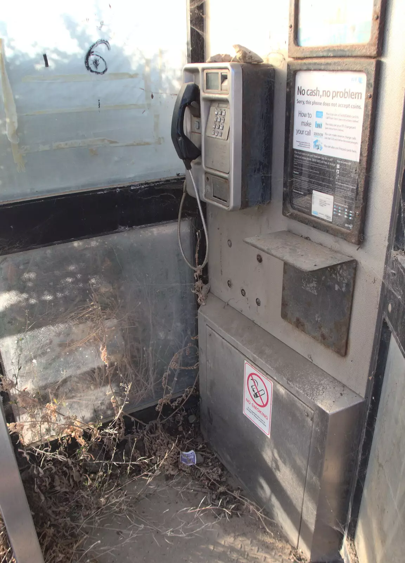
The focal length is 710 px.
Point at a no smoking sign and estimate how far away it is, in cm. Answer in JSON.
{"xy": [257, 398], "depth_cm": 183.5}
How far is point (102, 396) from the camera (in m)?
2.065
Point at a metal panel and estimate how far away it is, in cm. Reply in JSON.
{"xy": [250, 443], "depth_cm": 193.0}
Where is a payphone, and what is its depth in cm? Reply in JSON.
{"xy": [225, 135], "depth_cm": 159.7}
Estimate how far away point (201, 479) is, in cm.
206.5
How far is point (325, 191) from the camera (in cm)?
150.8
